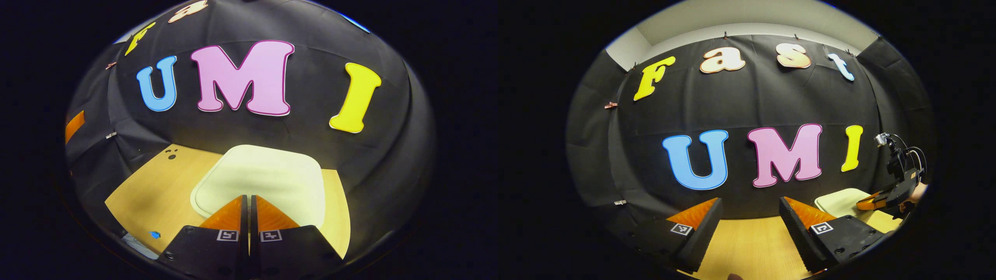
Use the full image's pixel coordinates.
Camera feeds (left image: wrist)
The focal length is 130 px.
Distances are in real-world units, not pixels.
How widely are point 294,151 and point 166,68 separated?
2.309 ft

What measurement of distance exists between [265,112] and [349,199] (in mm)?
723

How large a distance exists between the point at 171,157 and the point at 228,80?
61.3 cm

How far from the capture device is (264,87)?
0.35 m

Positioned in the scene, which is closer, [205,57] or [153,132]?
[205,57]

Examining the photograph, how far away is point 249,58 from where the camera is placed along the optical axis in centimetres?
29.7

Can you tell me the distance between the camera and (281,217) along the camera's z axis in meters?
0.09

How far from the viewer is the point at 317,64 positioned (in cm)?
25.5

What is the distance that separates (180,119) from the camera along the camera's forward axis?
0.55 meters

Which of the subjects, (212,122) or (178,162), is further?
(178,162)

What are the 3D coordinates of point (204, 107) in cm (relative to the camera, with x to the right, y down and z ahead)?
(-18.2, -16.6, 46.5)

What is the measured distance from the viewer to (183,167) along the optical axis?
593mm

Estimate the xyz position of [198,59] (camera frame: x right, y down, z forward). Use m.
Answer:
(-0.186, -0.345, 0.322)

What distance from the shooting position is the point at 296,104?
364 mm

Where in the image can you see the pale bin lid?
(269, 178)

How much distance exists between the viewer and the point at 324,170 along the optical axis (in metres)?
0.55

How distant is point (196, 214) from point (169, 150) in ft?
1.84

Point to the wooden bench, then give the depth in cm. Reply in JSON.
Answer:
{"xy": [163, 187], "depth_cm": 45.4}

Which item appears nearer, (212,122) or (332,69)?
(332,69)
